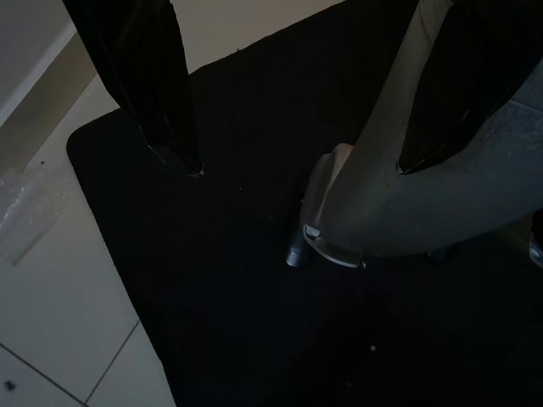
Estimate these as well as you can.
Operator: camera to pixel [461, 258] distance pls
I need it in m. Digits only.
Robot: 0.578
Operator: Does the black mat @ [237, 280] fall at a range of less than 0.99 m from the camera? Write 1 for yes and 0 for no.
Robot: 1
